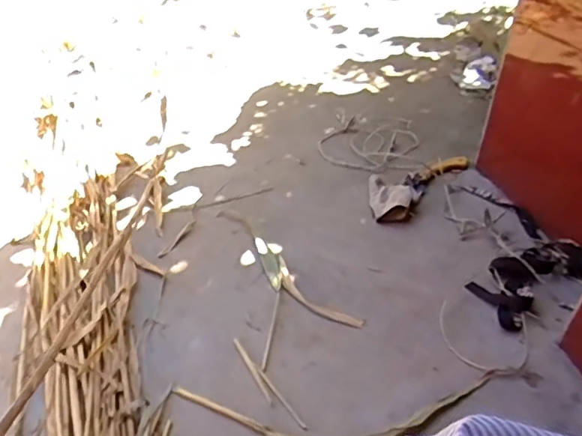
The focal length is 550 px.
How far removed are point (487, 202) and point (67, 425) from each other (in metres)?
1.135

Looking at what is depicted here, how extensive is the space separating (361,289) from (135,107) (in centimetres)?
123.3

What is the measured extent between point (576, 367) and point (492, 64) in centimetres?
143.7

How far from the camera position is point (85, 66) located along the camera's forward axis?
2282mm

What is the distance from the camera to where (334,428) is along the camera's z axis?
40.10 inches

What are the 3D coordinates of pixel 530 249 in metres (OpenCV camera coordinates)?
(0.568, 0.075, 1.296)

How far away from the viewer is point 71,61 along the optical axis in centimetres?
230.0

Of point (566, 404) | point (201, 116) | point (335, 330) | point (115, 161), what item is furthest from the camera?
point (201, 116)

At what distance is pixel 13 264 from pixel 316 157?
0.907 metres

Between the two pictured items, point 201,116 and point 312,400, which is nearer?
point 312,400

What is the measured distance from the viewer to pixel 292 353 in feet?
3.740

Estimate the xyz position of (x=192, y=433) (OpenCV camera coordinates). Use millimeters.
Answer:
(-185, 405, 1043)

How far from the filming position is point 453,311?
46.85 inches

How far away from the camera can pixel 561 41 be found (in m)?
2.321

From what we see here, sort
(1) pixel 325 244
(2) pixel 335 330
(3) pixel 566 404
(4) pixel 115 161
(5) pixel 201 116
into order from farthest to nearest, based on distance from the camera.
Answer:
(5) pixel 201 116, (4) pixel 115 161, (1) pixel 325 244, (2) pixel 335 330, (3) pixel 566 404

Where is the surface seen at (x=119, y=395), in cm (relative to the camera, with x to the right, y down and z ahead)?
(-32.6, 33.7, 106.0)

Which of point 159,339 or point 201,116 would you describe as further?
point 201,116

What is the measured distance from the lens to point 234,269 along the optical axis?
4.428 feet

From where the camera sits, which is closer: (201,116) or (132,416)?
(132,416)

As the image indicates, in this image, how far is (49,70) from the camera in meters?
2.262

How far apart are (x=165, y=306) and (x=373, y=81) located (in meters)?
1.387

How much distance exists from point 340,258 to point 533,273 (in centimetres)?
44.9

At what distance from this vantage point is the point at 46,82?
2210 mm
